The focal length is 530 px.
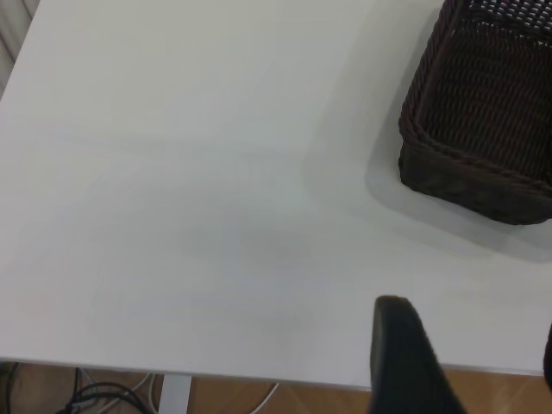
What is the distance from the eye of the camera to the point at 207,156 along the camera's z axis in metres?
0.544

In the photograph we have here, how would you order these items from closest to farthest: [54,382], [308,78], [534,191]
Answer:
[534,191]
[308,78]
[54,382]

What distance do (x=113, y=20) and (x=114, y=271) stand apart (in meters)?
0.310

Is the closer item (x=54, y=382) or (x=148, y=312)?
(x=148, y=312)

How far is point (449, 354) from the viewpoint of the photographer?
0.465 meters

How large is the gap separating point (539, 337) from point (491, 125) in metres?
0.492

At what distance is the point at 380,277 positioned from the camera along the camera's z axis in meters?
0.495

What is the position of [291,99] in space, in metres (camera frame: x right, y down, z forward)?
(0.011, -0.125, 0.582)

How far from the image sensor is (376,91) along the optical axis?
1.946ft

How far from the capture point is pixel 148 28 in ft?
2.018

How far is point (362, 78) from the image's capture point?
1.967 ft

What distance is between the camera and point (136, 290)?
478 millimetres

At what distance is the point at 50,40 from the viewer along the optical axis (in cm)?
60.0

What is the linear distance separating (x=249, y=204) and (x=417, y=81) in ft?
0.639

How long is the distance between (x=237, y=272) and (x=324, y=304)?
0.279 ft

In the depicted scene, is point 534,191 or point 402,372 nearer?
point 402,372

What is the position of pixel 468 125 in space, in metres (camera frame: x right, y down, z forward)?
(0.197, -0.093, 0.562)

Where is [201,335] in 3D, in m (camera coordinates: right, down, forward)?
(-0.070, 0.107, 0.462)

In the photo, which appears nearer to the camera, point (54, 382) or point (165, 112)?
point (165, 112)

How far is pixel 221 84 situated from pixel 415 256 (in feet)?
0.918

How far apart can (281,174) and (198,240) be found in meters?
0.109

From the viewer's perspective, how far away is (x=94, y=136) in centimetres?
54.7

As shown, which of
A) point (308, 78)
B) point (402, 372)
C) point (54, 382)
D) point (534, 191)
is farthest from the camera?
point (54, 382)
